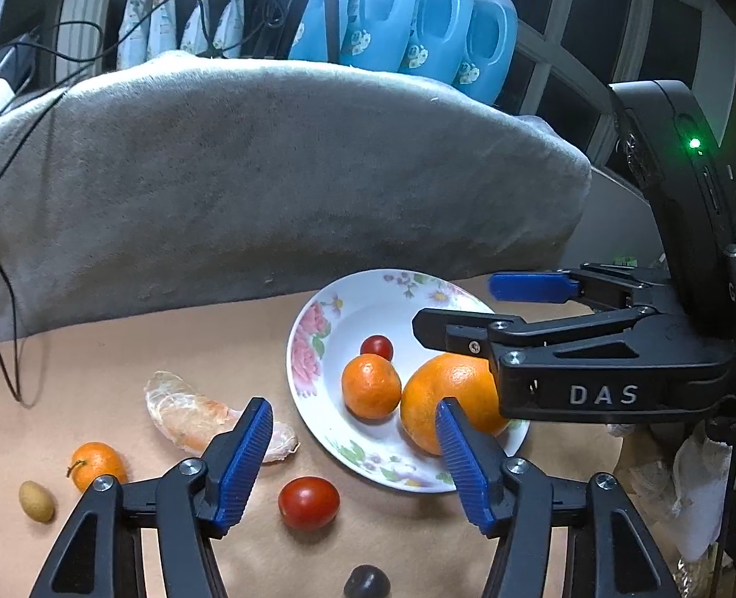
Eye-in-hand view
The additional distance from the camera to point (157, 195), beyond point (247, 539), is 3.8 cm.
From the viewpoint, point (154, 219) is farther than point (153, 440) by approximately 2.4 cm.
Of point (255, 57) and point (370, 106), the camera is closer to point (370, 106).
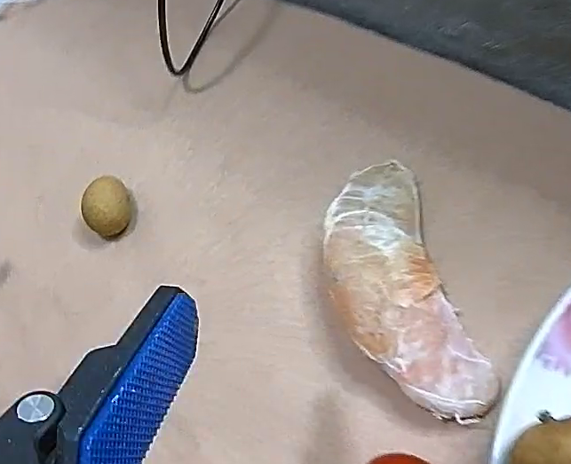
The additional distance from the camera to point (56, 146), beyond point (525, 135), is 8.1 cm.
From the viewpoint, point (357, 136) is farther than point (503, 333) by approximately 5.7 cm.
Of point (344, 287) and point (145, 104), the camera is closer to point (344, 287).
